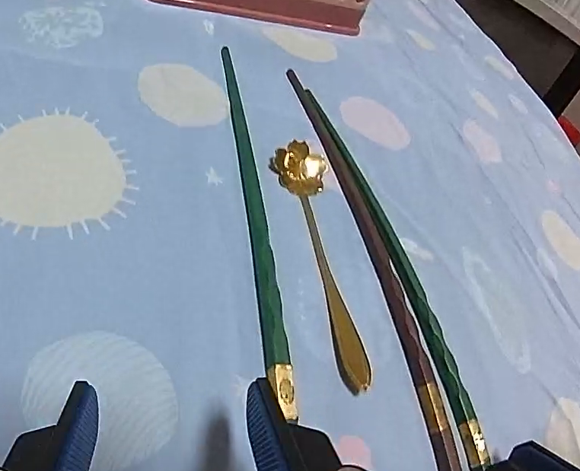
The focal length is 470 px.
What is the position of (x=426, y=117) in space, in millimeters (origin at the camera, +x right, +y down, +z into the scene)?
(101, -84, 321)

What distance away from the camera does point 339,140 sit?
0.839ft

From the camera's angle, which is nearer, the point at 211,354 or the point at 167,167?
the point at 211,354

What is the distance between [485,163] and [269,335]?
23.5cm

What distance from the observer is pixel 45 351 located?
128 mm

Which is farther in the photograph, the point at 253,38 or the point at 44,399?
the point at 253,38

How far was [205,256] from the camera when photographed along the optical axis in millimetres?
175

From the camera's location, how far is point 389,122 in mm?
294

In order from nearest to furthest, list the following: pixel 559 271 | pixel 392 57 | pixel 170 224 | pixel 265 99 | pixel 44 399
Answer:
pixel 44 399, pixel 170 224, pixel 265 99, pixel 559 271, pixel 392 57

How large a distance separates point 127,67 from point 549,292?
280mm

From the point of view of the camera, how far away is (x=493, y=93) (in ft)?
1.397

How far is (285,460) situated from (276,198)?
0.139 meters

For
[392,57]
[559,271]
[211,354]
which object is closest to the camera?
[211,354]

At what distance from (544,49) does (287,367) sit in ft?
3.891

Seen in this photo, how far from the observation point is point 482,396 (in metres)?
0.192

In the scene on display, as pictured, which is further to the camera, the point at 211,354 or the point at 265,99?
the point at 265,99

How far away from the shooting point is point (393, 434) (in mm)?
163

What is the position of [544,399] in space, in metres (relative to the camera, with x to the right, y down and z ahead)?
(0.139, 0.079, 0.209)

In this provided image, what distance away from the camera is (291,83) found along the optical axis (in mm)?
275

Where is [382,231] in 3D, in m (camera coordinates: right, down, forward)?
(0.045, -0.002, 0.225)

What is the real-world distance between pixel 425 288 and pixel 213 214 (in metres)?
0.105

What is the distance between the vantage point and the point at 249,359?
0.516 feet

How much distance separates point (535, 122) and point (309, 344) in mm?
405
